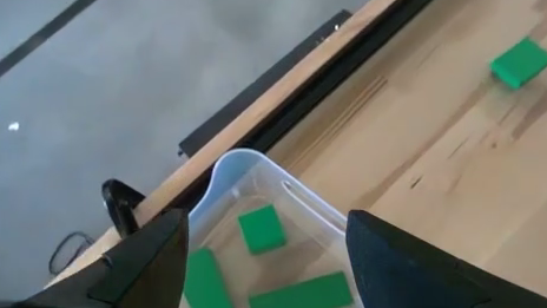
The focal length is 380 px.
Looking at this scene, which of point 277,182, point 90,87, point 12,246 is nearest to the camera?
point 277,182

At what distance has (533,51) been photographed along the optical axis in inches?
13.44

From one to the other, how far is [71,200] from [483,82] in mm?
1320

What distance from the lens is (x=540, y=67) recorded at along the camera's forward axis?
1.103 ft

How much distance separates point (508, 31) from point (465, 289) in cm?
38.2

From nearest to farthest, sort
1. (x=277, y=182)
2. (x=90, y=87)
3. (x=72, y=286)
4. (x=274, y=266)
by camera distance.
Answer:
(x=72, y=286), (x=274, y=266), (x=277, y=182), (x=90, y=87)

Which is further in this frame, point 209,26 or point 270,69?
point 209,26

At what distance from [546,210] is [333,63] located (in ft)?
0.687

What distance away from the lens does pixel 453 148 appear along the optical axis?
0.338 m

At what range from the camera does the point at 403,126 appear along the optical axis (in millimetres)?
348

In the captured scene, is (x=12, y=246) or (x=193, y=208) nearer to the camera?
(x=193, y=208)

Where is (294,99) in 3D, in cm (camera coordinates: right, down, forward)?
(1.8, -5.0, 35.6)

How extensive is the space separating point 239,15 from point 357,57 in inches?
48.44

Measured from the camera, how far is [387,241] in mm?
88

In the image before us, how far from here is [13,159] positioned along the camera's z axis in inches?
53.61

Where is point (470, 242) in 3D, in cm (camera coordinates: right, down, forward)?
(15.4, 6.9, 31.0)

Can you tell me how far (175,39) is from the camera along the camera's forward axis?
1.486m

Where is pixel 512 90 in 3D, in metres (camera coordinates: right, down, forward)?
(0.207, -0.055, 0.352)

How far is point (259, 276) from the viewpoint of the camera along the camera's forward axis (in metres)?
0.311

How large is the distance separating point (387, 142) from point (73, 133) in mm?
1342

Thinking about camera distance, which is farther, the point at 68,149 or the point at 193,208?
the point at 68,149

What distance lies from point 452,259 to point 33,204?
152.2cm

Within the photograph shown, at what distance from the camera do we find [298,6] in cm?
148.2
